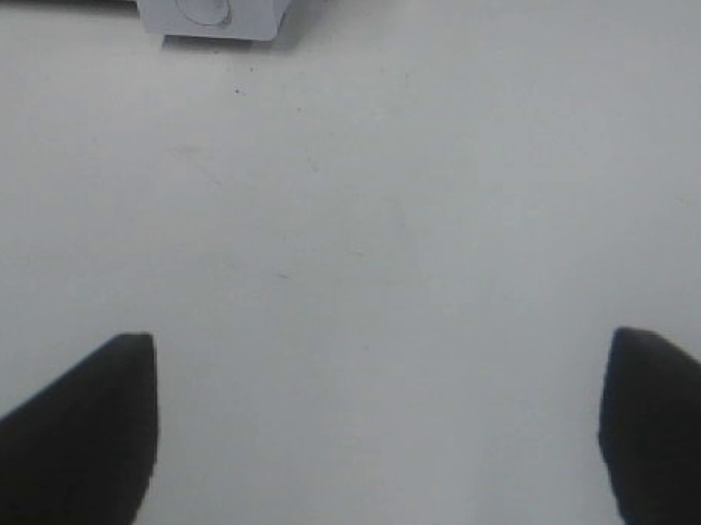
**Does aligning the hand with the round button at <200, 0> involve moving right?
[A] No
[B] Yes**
A

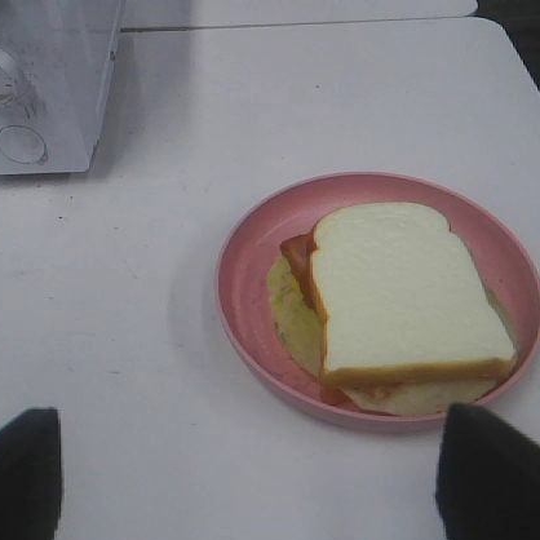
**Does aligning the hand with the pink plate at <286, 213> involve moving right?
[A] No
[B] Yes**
B

